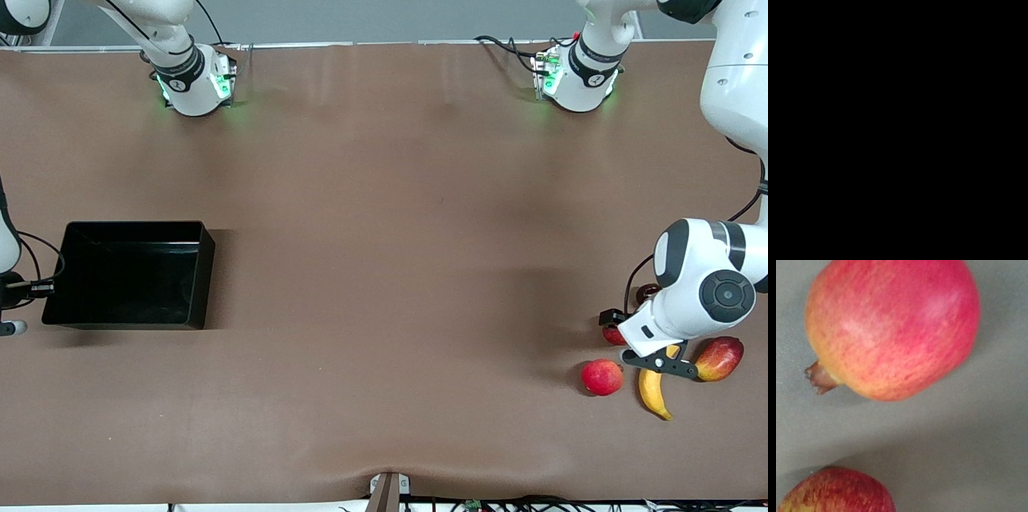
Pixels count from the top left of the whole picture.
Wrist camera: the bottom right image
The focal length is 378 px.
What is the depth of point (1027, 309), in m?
0.20
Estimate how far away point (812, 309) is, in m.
0.16
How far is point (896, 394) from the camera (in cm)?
16.6
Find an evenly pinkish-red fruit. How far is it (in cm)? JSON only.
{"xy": [893, 311], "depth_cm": 14.2}
